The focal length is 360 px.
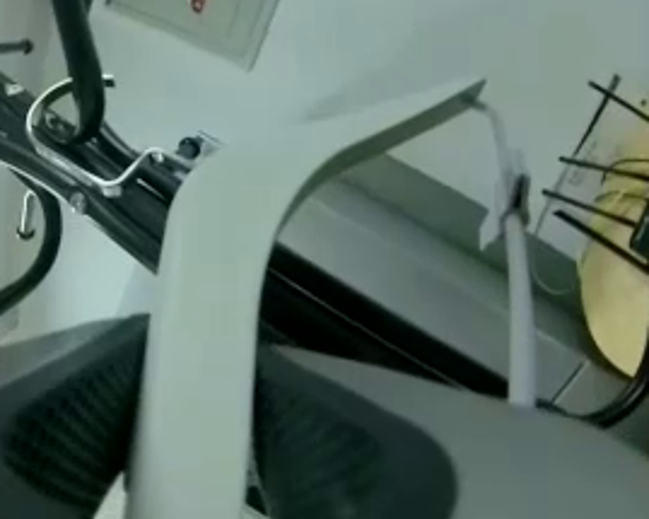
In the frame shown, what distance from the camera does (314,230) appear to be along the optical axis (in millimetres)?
652

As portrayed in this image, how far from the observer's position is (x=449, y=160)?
0.86 m

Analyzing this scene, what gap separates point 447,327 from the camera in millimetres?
688

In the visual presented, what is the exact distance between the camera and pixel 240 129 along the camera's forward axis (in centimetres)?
93.1

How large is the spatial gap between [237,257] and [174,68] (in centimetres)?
101.6

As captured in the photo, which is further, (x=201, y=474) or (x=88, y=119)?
(x=88, y=119)

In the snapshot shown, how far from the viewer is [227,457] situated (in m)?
0.09

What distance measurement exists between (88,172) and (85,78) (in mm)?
64

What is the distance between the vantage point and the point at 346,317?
187 millimetres

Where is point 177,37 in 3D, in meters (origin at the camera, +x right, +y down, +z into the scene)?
(-0.390, -0.617, 0.832)

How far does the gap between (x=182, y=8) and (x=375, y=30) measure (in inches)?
21.34

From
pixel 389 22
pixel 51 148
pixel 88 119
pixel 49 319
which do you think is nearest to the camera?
pixel 88 119

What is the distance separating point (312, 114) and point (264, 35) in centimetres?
24.2

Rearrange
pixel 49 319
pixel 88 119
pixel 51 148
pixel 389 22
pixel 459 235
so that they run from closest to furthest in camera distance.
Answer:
1. pixel 88 119
2. pixel 51 148
3. pixel 389 22
4. pixel 459 235
5. pixel 49 319

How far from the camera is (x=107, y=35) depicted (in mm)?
864

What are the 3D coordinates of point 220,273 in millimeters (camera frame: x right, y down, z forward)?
(-30, 5, 109)

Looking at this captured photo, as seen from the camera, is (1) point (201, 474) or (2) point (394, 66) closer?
(1) point (201, 474)

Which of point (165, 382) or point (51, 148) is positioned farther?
point (51, 148)

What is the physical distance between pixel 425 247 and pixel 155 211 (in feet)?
2.25

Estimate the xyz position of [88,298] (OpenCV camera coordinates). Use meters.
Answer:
(-1.257, 0.288, 1.777)

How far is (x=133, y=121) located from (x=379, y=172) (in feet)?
2.56

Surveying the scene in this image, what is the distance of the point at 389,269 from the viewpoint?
662 millimetres

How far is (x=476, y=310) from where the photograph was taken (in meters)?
0.67
